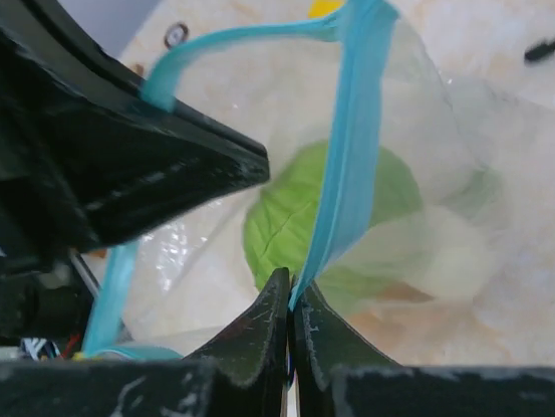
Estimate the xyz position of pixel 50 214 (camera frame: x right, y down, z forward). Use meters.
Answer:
(-0.082, 0.002, 0.161)

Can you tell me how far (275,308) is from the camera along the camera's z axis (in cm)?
10.2

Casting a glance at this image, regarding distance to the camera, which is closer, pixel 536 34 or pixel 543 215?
pixel 543 215

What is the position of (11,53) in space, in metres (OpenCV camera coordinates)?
(-0.074, -0.043, 0.126)

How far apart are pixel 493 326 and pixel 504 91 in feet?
0.663

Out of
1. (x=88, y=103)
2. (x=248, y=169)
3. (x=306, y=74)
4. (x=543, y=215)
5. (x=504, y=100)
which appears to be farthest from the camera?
(x=306, y=74)

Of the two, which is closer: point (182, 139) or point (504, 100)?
point (182, 139)

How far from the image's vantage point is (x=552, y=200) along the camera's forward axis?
0.329 m

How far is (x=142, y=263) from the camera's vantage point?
0.519 metres

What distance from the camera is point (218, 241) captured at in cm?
47.4

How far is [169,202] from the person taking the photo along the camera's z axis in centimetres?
18.7

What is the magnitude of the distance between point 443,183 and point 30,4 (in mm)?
317

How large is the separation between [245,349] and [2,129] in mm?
100

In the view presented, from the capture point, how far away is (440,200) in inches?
14.29

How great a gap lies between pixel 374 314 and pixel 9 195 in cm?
30.0

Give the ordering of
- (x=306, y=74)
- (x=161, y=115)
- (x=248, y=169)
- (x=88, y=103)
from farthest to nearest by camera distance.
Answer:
1. (x=306, y=74)
2. (x=248, y=169)
3. (x=161, y=115)
4. (x=88, y=103)

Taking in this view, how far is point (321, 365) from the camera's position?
0.070 meters

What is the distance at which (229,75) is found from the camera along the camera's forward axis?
535 mm

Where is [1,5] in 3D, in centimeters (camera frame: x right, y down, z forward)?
(-7.4, -5.4, 12.0)

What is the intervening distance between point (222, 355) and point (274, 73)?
46.1 cm

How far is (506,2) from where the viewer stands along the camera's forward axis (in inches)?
15.45

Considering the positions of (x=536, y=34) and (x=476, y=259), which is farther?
(x=536, y=34)

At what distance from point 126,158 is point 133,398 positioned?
0.145 meters
